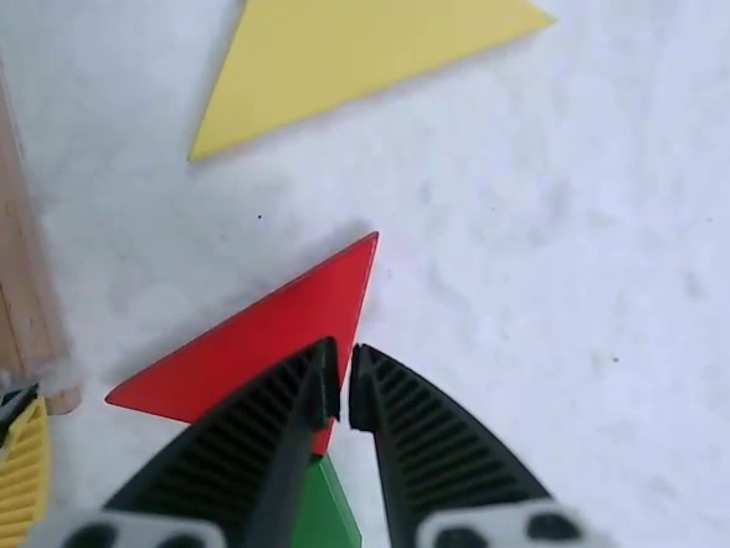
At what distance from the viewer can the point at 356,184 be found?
0.152 m

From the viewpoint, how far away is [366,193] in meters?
0.152

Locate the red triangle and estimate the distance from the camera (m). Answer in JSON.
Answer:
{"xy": [267, 338], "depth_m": 0.162}

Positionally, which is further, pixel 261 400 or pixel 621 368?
pixel 621 368

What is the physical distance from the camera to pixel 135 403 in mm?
170

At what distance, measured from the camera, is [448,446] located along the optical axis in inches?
3.81

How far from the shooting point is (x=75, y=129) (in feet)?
0.495

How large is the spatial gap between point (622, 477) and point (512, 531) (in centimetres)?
11.8

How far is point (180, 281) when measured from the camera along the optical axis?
0.531 ft

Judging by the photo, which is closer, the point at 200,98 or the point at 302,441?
the point at 302,441

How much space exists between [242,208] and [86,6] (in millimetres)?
63

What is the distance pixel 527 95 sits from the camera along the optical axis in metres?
0.144

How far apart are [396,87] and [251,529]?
0.109 m

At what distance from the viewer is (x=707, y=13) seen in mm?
137

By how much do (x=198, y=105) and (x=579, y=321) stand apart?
0.121 m

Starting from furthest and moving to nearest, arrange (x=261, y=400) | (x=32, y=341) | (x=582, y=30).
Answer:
(x=32, y=341), (x=582, y=30), (x=261, y=400)

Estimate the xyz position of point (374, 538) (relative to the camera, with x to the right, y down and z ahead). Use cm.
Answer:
(0.3, 8.7, 18.4)

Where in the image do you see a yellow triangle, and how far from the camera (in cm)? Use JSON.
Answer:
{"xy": [354, 40], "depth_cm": 13.8}

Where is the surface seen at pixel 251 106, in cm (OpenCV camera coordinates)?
(-2.9, -4.3, 14.4)
